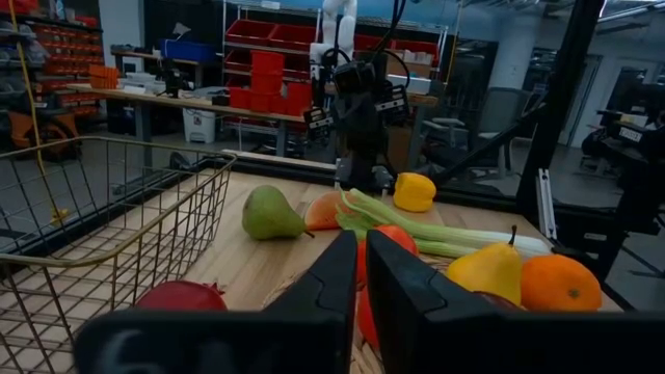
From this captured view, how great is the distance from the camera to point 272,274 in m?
0.419

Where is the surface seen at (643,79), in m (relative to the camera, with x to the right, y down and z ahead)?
(4.081, -1.466, 4.403)

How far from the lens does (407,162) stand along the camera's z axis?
8.413 ft

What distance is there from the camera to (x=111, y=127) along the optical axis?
13.485ft

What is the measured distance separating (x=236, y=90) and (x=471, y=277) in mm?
2164

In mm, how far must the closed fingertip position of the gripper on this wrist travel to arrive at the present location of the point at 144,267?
336

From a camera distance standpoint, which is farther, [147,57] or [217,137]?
[217,137]

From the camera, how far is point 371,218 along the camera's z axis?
1.623 ft

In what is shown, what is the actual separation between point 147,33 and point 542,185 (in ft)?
16.425

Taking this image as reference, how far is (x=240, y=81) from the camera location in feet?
13.278

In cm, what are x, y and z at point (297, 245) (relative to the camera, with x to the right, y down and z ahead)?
(-5.5, 8.1, 49.5)

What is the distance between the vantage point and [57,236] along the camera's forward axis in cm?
41.3

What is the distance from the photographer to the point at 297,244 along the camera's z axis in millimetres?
499

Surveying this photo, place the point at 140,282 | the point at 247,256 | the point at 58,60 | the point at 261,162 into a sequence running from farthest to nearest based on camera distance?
the point at 58,60 > the point at 261,162 > the point at 247,256 > the point at 140,282

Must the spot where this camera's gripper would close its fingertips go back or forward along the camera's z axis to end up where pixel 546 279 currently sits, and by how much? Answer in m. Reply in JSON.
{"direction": "forward", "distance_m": 0.238}

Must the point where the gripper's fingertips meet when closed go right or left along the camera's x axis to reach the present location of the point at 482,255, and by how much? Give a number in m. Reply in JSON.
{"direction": "right", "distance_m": 0.143}

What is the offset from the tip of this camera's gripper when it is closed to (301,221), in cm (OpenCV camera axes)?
(-6.0, 2.8, 40.1)

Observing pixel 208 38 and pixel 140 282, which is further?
pixel 208 38

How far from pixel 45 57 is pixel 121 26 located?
1158mm

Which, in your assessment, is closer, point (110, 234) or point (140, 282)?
point (140, 282)

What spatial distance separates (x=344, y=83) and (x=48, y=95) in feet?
12.723

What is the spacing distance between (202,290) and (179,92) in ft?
8.345

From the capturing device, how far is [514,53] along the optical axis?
4.185 m

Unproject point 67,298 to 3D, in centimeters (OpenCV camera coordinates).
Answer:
(-26.7, 10.8, 33.2)

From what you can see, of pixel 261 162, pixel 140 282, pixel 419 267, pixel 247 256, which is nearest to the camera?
pixel 419 267

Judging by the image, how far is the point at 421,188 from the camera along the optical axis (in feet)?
2.166

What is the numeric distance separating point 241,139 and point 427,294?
4347mm
